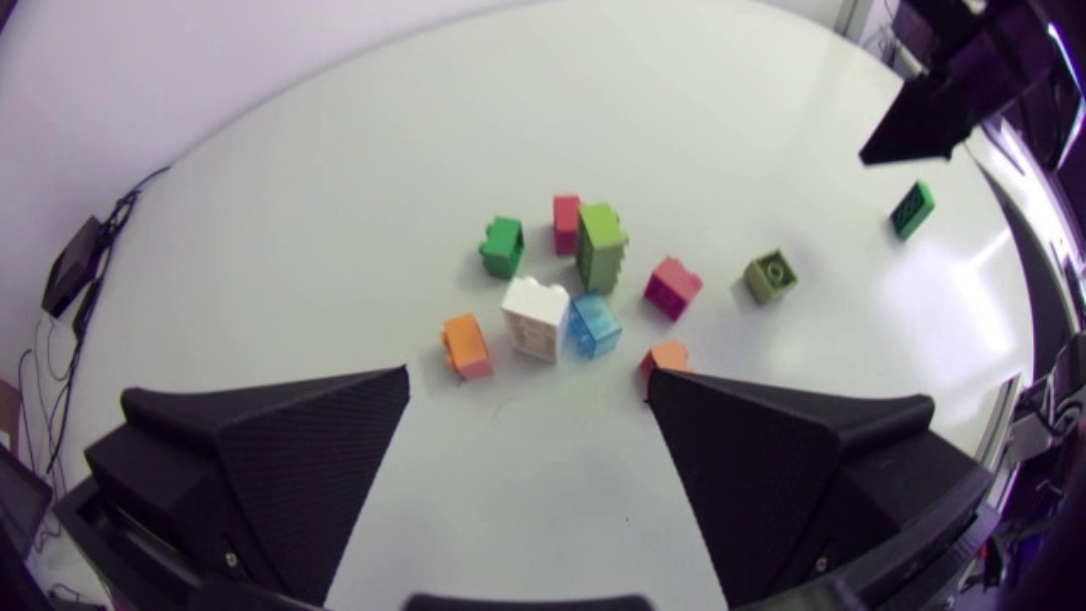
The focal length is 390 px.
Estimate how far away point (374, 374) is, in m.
0.09
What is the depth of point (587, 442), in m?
0.22
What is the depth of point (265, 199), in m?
0.35
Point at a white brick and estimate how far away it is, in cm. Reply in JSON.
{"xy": [535, 318], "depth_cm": 19.4}
